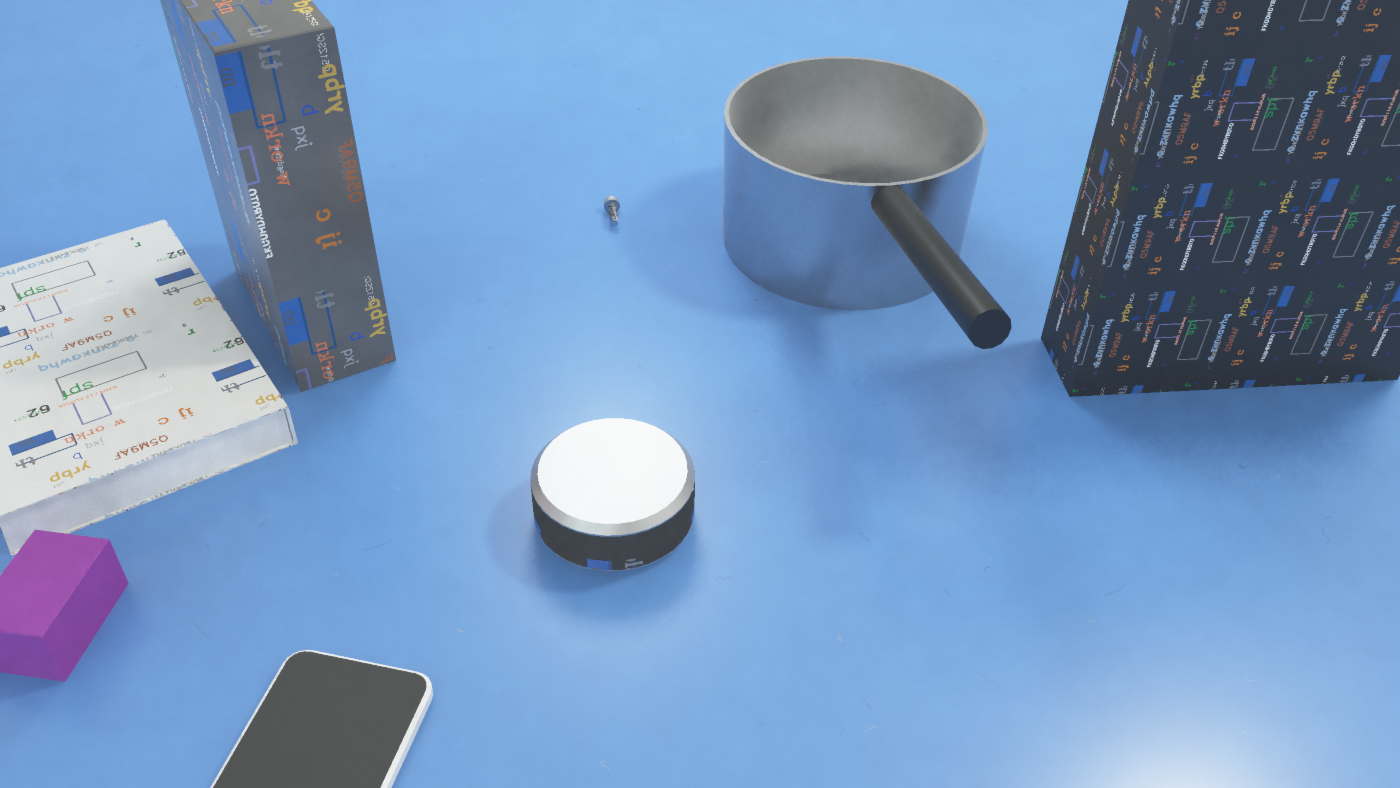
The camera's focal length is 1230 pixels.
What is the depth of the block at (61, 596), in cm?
58.1
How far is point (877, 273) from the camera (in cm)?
77.7
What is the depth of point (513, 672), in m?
0.580
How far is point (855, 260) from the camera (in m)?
0.769
